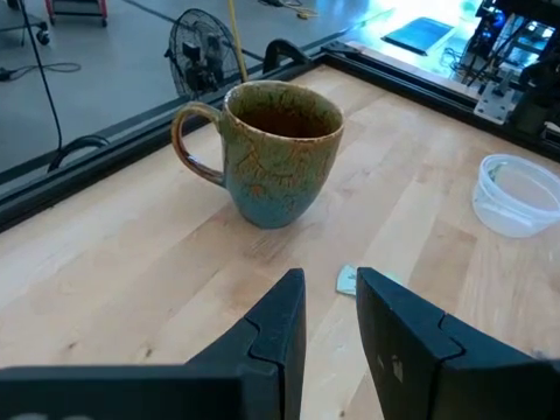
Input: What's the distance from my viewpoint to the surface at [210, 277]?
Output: approximately 32.2 cm
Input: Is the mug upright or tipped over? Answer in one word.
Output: Upright
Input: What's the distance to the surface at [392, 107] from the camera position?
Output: approximately 63.3 cm
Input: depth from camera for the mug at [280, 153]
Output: approximately 29.4 cm
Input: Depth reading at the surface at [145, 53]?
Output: approximately 273.5 cm
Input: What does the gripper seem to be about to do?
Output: Pick up the small pale green item
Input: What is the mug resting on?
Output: The mug is resting on a wooden tabletop.
